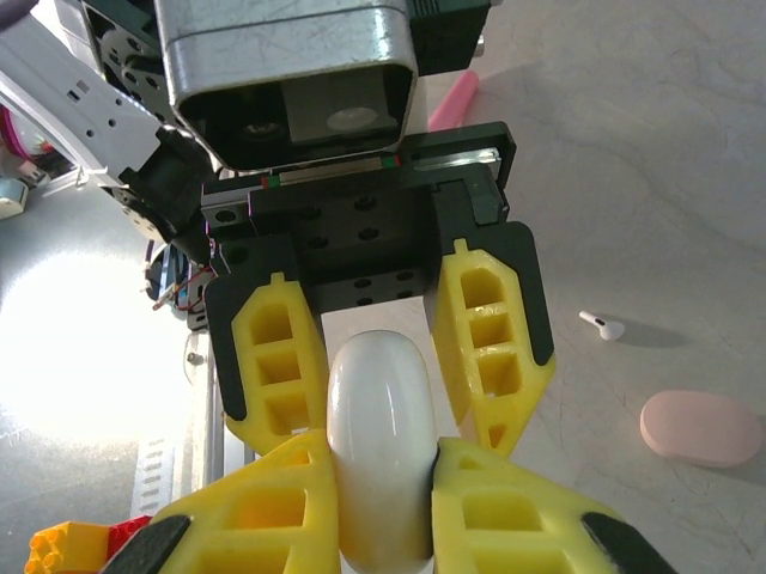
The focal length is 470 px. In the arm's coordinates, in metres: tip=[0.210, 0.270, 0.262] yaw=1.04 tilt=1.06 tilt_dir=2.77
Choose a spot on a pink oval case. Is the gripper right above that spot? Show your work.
Pink oval case: pixel (700, 428)
Where the gripper would land: (384, 465)
Gap right in the picture ≈ 0.129 m
Gap up in the picture ≈ 0.058 m
Picture right, in the arm's axes = (cos(yaw), sin(yaw)) = (cos(1.04), sin(1.04)) = (0.506, 0.862)
Picture up, in the arm's axes = (-sin(yaw), cos(yaw)) = (-0.862, 0.506)
Move = gap right × picture right + gap up × picture up = 0.129 × (0.506, 0.862) + 0.058 × (-0.862, 0.506) = (0.015, 0.141) m
New position = tip + move = (0.210, 0.270) + (0.015, 0.141) = (0.225, 0.411) m
Length of the move = √(0.015² + 0.141²) = 0.142 m
Lined up (within 0.02 m)? 0.142 ≥ 0.02, so no
